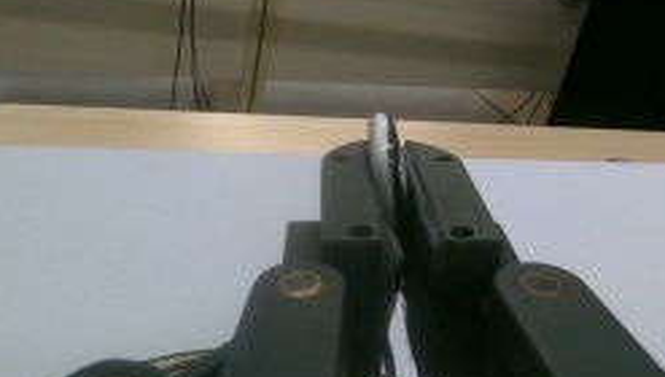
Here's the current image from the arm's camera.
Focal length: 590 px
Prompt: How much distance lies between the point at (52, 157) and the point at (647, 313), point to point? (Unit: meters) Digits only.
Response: 0.347

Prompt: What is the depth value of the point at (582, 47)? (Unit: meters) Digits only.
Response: 1.318

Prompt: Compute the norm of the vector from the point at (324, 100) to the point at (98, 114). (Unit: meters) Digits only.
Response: 1.221

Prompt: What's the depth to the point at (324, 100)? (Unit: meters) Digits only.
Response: 1.627

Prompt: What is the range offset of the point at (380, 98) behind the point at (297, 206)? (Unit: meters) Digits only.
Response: 1.305

